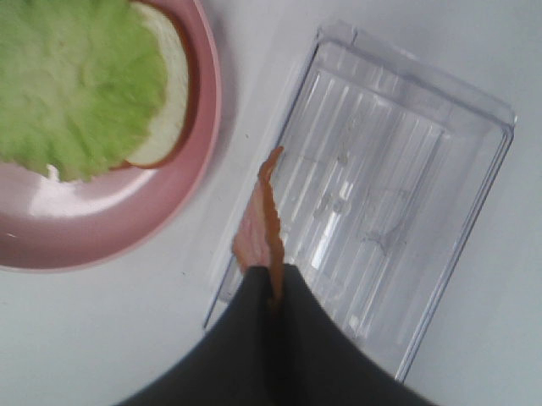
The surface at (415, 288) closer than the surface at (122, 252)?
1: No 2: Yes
1
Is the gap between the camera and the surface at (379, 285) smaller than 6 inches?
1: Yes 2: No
2
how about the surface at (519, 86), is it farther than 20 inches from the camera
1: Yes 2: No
2
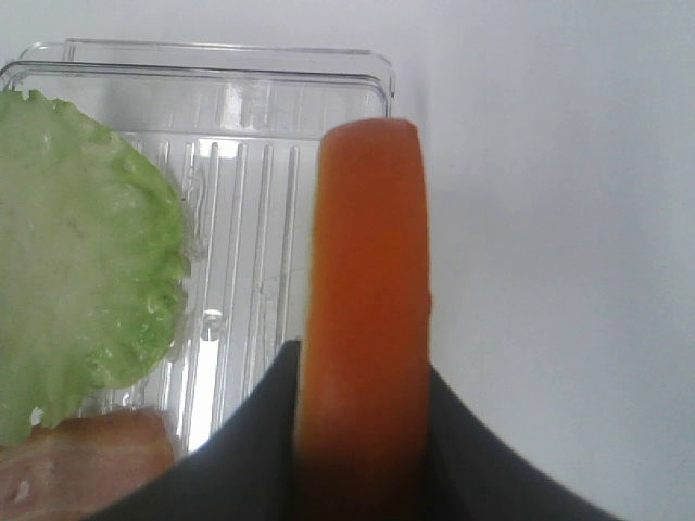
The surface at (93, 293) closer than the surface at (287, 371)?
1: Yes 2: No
2
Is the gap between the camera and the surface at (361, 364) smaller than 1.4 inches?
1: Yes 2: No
2
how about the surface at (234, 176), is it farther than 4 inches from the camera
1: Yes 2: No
1
